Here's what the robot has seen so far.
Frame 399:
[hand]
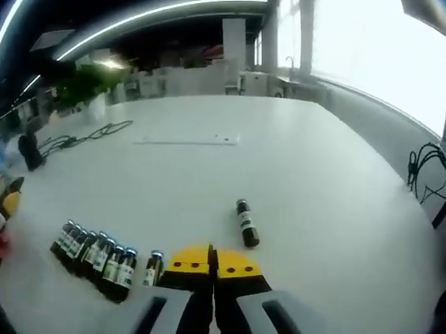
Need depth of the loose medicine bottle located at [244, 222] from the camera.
20.2 centimetres
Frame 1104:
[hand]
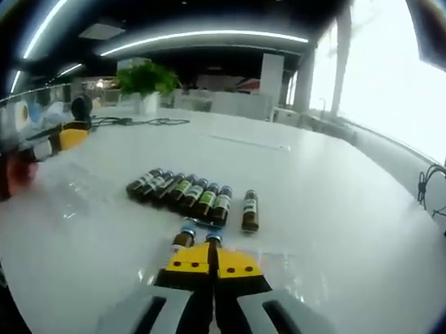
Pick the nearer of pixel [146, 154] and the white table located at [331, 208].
The white table located at [331, 208]
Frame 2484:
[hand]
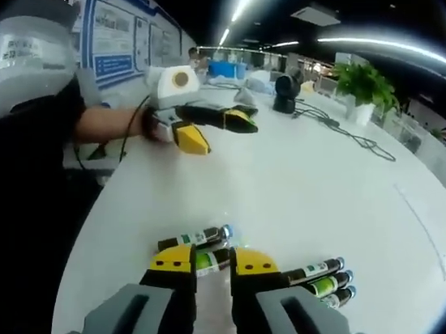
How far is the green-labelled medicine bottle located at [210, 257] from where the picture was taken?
13.0 centimetres
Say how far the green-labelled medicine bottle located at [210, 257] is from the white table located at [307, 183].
19.5 centimetres
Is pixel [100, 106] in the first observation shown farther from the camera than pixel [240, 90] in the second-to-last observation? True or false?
False
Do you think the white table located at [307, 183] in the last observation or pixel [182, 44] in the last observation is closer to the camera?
The white table located at [307, 183] in the last observation
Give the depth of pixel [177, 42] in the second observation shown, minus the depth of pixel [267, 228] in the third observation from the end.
371.0 centimetres
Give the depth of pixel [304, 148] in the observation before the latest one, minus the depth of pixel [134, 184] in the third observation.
32.1 centimetres
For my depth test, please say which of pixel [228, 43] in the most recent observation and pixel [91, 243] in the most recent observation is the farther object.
Pixel [228, 43] in the most recent observation
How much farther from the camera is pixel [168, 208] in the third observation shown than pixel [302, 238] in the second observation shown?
2.6 centimetres
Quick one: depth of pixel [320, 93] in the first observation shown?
128.3 centimetres
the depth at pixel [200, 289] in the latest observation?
12.0 centimetres
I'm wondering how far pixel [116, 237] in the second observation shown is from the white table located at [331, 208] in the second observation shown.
29.1 centimetres
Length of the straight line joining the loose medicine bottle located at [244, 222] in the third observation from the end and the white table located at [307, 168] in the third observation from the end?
20.0 centimetres
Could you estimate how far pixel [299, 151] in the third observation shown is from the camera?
33.9 centimetres
